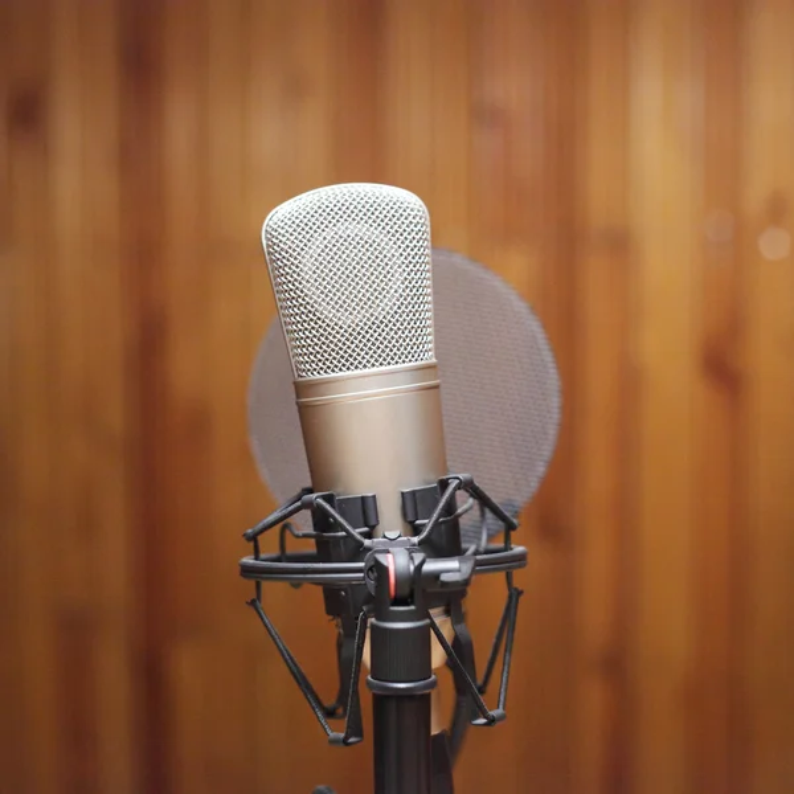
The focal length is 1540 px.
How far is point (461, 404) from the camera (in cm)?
67.7
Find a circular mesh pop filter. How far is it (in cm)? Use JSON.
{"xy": [471, 392], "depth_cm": 67.7}
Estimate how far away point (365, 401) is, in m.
0.544
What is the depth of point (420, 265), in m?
0.574
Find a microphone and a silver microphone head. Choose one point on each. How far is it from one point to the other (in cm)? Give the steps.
Microphone: at (361, 359), depth ≈ 55.4 cm
Silver microphone head: at (352, 278), depth ≈ 56.1 cm
Difference in the image plane ≈ 3.0 cm
Depth difference = 56.1 - 55.4 = 0.7 cm
Straight-line distance = sqrt(difference in the image plane^2 + depth difference^2) = sqrt(3.0^2 + 0.7^2) = 3.1 cm
